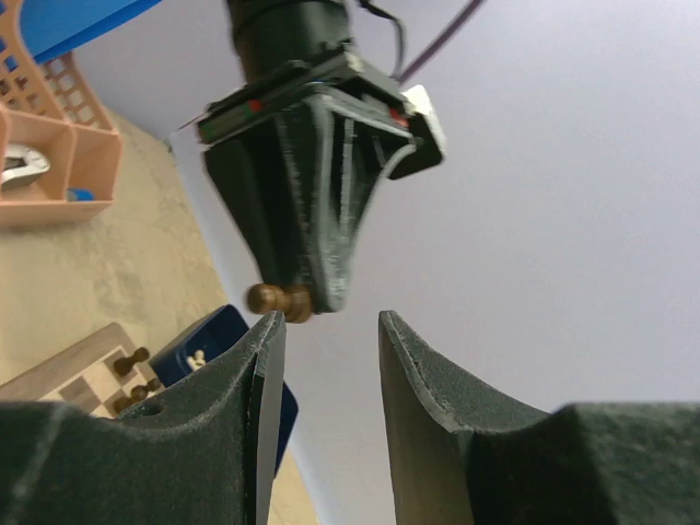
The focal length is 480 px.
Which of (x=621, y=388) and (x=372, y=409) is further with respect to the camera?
(x=372, y=409)

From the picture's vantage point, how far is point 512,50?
28.30 inches

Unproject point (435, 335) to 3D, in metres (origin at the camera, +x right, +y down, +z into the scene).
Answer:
(0.126, 0.107, 0.702)

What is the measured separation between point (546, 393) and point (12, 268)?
0.643 meters

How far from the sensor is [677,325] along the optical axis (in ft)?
2.021

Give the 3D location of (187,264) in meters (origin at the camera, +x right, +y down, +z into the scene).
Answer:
(-0.247, 0.003, 0.715)

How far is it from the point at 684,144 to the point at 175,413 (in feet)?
2.492

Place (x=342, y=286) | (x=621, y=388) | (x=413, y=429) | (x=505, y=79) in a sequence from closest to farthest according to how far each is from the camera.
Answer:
1. (x=413, y=429)
2. (x=342, y=286)
3. (x=621, y=388)
4. (x=505, y=79)

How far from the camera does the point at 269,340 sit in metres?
0.111

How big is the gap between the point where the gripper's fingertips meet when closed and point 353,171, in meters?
0.095

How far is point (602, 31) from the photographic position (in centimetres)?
68.6

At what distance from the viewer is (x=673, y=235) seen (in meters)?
0.630

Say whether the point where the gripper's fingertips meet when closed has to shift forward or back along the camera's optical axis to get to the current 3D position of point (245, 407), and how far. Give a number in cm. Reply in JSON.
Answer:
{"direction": "back", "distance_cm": 6.7}

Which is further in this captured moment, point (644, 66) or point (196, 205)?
point (196, 205)

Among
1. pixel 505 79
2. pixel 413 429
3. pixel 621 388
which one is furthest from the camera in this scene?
pixel 505 79

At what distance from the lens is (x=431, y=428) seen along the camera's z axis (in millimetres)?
65

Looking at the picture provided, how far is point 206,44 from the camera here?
0.773 m

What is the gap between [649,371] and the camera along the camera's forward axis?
2.030 feet

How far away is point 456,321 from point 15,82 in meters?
0.603

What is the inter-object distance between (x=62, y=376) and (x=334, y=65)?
34.3 centimetres

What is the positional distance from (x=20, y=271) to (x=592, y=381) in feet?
2.220

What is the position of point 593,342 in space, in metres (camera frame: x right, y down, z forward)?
(0.326, 0.108, 0.642)

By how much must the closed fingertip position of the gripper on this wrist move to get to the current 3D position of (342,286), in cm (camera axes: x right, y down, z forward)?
(0.3, -0.8, 4.1)

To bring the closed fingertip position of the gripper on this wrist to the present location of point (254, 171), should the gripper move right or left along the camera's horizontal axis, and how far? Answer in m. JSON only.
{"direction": "left", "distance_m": 0.033}

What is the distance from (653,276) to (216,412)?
701 millimetres

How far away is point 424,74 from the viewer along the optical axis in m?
0.753

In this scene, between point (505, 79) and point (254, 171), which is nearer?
point (254, 171)
